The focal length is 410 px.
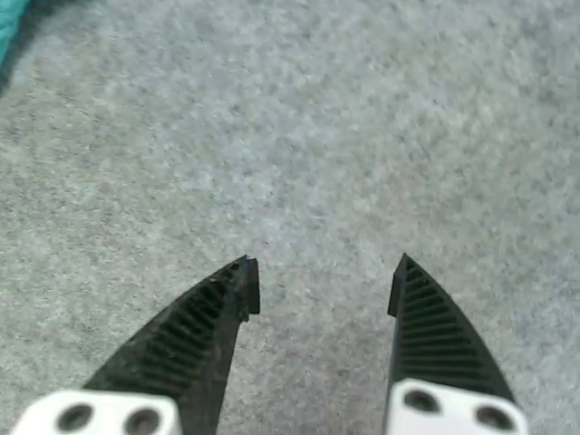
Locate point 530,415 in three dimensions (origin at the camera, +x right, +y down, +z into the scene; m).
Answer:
(0.156, 0.129, 0.260)

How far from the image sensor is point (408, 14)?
179mm

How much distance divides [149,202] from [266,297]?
7.9cm

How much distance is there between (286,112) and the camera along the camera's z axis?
7.45 inches

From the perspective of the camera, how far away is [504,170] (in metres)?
0.205

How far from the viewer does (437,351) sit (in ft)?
0.298

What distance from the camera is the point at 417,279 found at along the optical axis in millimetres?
119

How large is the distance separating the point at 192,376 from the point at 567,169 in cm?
20.9

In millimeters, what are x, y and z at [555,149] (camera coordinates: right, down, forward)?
(133, -31, 203)

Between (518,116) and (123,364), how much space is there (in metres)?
0.198

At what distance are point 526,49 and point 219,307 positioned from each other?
0.178 metres

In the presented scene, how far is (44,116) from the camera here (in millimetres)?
184

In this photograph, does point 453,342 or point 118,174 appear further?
point 118,174

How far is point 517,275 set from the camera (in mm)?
225

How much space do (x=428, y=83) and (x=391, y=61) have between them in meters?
0.021

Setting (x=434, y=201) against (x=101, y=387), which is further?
(x=434, y=201)

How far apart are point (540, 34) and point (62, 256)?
0.249 m

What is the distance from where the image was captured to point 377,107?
0.627 ft

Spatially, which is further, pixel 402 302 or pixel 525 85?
pixel 525 85

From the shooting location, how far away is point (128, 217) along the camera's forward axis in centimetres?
20.1

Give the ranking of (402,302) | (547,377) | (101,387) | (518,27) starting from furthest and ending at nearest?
(547,377) > (518,27) > (402,302) > (101,387)

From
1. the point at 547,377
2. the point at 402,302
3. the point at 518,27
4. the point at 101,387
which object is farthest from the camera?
the point at 547,377

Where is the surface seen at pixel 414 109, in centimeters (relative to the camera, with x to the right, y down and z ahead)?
(6.1, -4.8, 19.3)
